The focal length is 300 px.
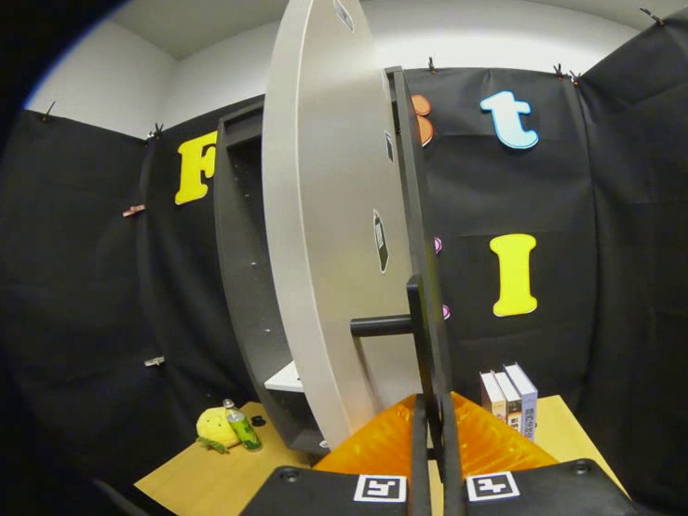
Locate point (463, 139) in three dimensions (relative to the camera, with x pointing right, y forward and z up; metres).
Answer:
(0.317, 0.762, 0.396)

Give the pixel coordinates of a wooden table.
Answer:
(219, 482)

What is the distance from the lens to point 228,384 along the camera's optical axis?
1.016 m

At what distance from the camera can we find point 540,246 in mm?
717

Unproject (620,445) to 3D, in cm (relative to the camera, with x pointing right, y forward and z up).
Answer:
(77.8, 45.6, -68.7)

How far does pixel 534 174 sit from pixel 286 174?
33.55 inches

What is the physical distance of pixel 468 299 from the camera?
0.773 metres

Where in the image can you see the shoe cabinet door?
(330, 226)

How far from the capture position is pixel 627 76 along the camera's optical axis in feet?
1.326

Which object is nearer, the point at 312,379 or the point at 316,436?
the point at 312,379

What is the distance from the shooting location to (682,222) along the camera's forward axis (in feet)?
1.152

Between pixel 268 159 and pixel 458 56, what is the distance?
1090 mm

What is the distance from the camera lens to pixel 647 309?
472 mm

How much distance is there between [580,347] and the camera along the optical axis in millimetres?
679

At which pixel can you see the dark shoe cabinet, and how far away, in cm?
[247, 273], 59.1 cm

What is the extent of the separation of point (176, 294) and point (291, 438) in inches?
30.09

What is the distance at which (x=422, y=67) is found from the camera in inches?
32.26

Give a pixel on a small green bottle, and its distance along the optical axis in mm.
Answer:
[242, 428], 665 mm

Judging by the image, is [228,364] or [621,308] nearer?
[621,308]

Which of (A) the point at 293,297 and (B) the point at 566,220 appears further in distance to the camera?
(B) the point at 566,220

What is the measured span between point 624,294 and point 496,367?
45.5 centimetres

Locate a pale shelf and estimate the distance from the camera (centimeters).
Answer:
[286, 377], 57.5 centimeters
